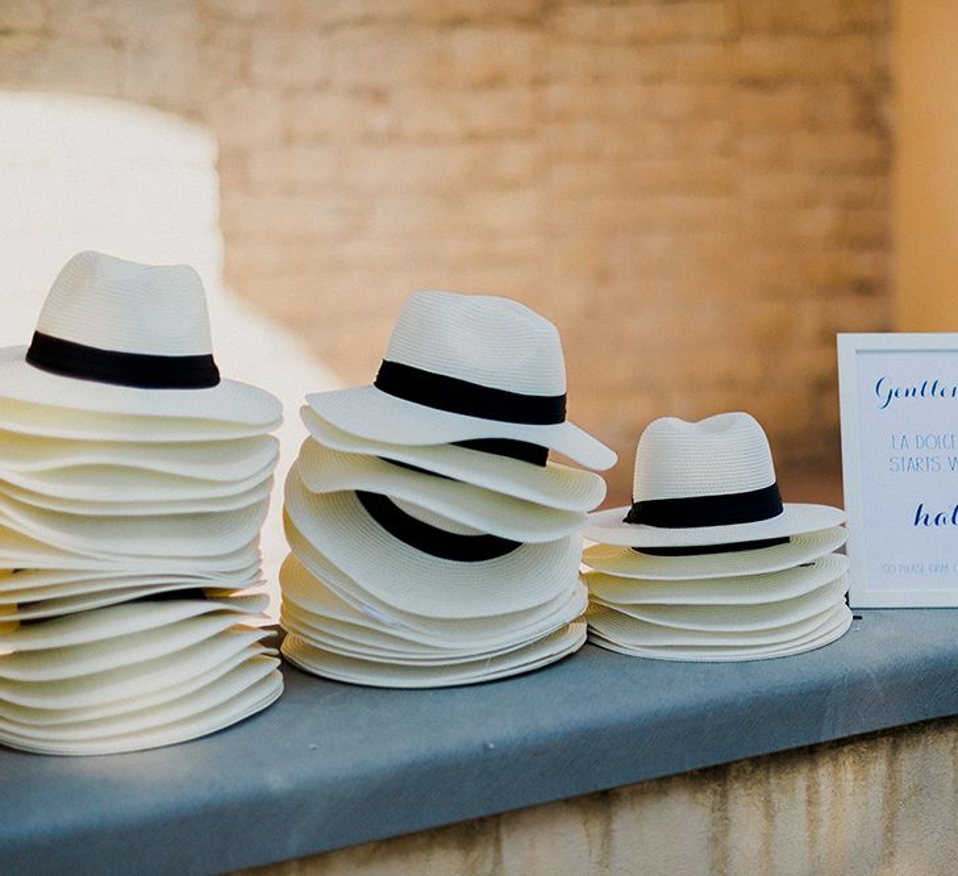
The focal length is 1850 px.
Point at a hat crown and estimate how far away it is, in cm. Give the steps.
Position in the image: (480, 342)
Edge pixels: (396, 321), (565, 365)
Size in the image = √((565 − 396)² + (365 − 321)²) = 175 px
Real size ≈ 19.1 cm
Distance = focal length × real size ÷ size in the image = 1850 × 19.1 ÷ 175 = 201.9 cm
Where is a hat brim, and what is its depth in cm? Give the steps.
Position in the image: (446, 426)
Edge pixels: (307, 400), (615, 455)
Size in the image = √((615 − 307)² + (455 − 400)²) = 313 px
Real size ≈ 33.8 cm
Distance = focal length × real size ÷ size in the image = 1850 × 33.8 ÷ 313 = 199.8 cm
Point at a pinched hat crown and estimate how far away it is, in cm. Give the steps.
Position in the image: (125, 325)
Edge pixels: (41, 313), (209, 337)
Size in the image = √((209 − 41)² + (337 − 313)²) = 170 px
Real size ≈ 17.4 cm
Distance = focal length × real size ÷ size in the image = 1850 × 17.4 ÷ 170 = 189.4 cm
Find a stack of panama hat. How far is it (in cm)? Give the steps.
Position in the image: (442, 505)
Edge pixels: (387, 683), (505, 300)
Size in the image = √((505 − 387)² + (683 − 300)²) = 401 px
Real size ≈ 43.7 cm
Distance = focal length × real size ÷ size in the image = 1850 × 43.7 ÷ 401 = 201.6 cm
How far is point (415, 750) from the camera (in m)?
1.836
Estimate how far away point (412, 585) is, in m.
1.989
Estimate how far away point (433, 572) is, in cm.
201.4
